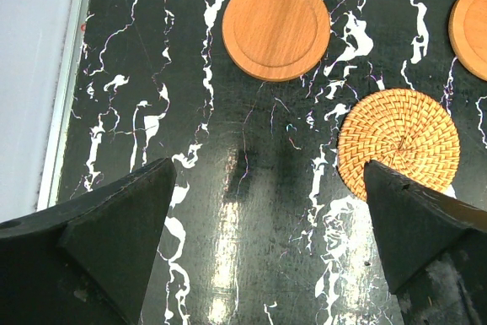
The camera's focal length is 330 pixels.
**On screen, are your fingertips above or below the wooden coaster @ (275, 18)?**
Below

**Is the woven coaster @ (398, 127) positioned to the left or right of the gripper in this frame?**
right

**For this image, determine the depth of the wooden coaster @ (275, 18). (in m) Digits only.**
0.274

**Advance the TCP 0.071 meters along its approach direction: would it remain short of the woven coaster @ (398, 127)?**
Yes

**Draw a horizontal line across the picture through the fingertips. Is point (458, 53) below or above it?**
Above

